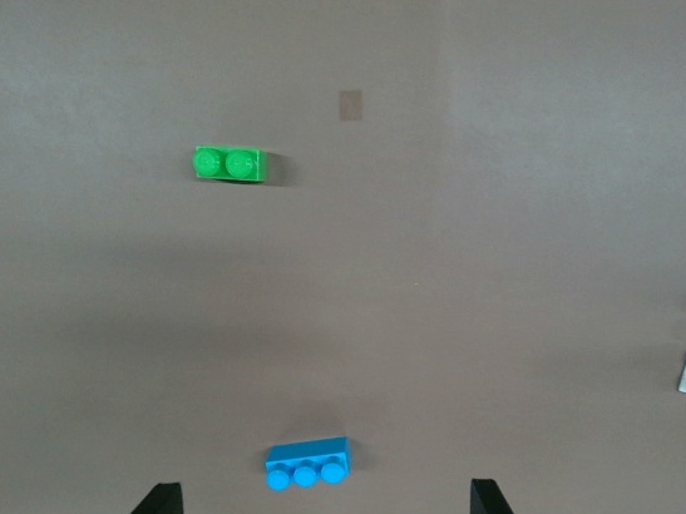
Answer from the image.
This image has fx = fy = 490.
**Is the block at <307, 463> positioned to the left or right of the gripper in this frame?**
Looks like left.

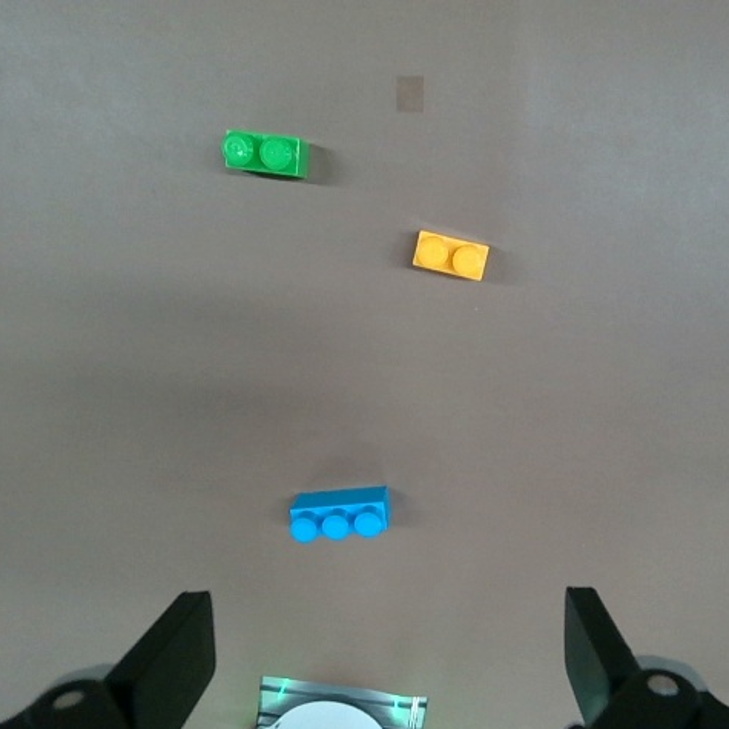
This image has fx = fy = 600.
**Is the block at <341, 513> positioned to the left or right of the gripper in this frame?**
Looks like left.

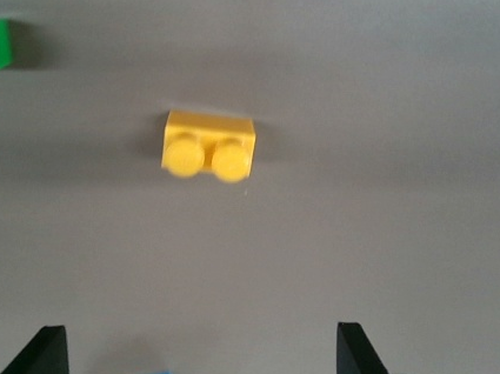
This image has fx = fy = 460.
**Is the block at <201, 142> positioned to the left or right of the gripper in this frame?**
Looks like left.

